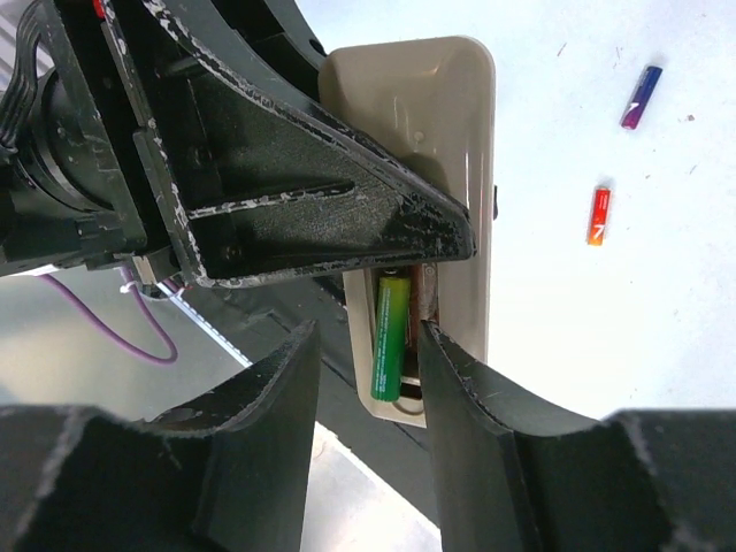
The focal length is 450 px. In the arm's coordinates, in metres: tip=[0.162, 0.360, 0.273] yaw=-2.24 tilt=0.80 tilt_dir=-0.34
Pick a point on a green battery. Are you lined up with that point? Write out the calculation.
Green battery: at (392, 316)
Where the gripper would land if lowered straight down: (370, 329)
Gap right in the picture ~ 0.008 m
Gap up in the picture ~ 0.005 m
Picture right, in the arm's axes = (cos(yaw), sin(yaw)) = (cos(-2.24), sin(-2.24)) = (-0.620, -0.784)
Picture up, in the arm's axes = (-sin(yaw), cos(yaw)) = (0.784, -0.620)
Move = gap right * picture right + gap up * picture up = 0.008 * (-0.620, -0.784) + 0.005 * (0.784, -0.620) = (-0.001, -0.009) m
Target = tip + move = (0.162, 0.360) + (-0.001, -0.009) = (0.161, 0.351) m
Length of the move = sqrt((-0.001)**2 + (-0.009)**2) = 0.009 m
Lined up (within 0.02 m)? 0.009 < 0.02, so yes
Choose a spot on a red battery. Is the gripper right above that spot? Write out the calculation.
Red battery: at (602, 200)
Where the gripper would land if lowered straight down: (370, 329)
Gap right in the picture ~ 0.102 m
Gap up in the picture ~ 0.048 m
Picture right, in the arm's axes = (cos(yaw), sin(yaw)) = (cos(-2.24), sin(-2.24)) = (-0.620, -0.784)
Picture up, in the arm's axes = (-sin(yaw), cos(yaw)) = (0.784, -0.620)
Move = gap right * picture right + gap up * picture up = 0.102 * (-0.620, -0.784) + 0.048 * (0.784, -0.620) = (-0.026, -0.110) m
Target = tip + move = (0.162, 0.360) + (-0.026, -0.110) = (0.136, 0.250) m
Length of the move = sqrt((-0.026)**2 + (-0.110)**2) = 0.113 m
Lined up (within 0.02 m)? 0.113 >= 0.02, so no
